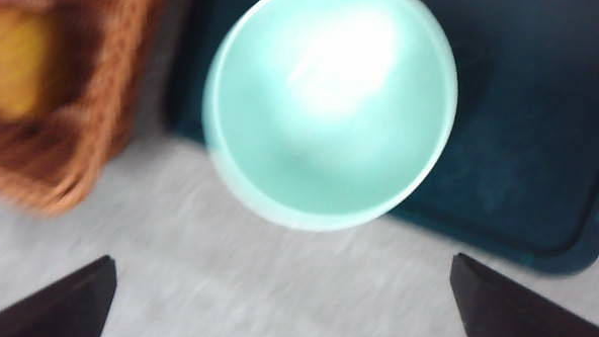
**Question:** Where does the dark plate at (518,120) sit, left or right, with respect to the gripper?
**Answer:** Hmm, right.

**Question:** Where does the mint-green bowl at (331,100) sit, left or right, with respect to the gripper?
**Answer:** Hmm, right.

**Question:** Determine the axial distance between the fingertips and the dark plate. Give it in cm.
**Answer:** 13.3 centimetres forward.

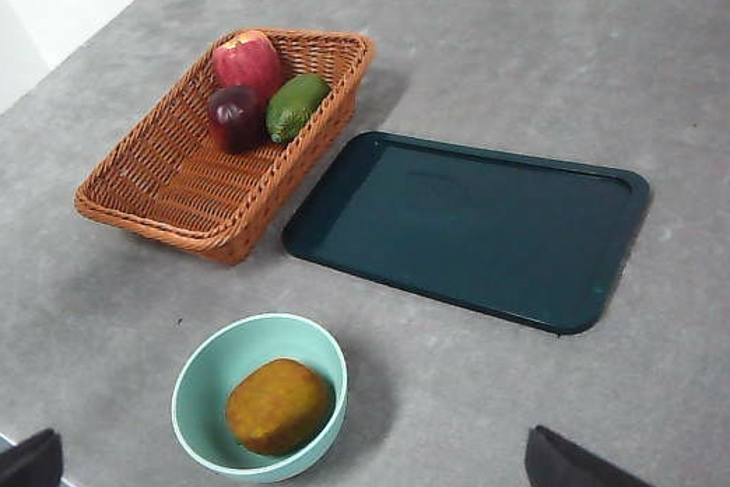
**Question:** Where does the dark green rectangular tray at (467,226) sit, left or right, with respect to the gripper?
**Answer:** Hmm, right.

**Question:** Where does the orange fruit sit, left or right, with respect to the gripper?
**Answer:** Hmm, left.

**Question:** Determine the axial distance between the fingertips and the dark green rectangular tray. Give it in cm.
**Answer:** 39.8 centimetres forward.

